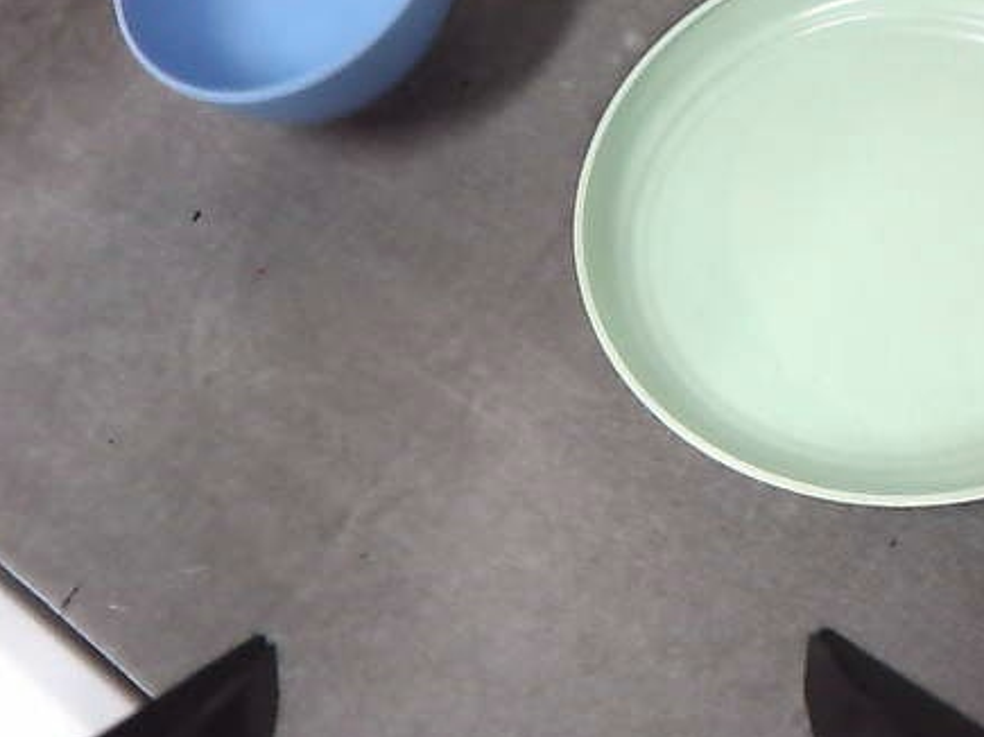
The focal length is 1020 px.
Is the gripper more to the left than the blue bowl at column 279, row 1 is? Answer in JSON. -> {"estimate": false}
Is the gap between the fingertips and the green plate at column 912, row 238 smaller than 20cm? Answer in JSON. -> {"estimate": false}
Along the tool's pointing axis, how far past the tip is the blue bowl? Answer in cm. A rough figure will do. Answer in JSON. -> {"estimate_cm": 37}
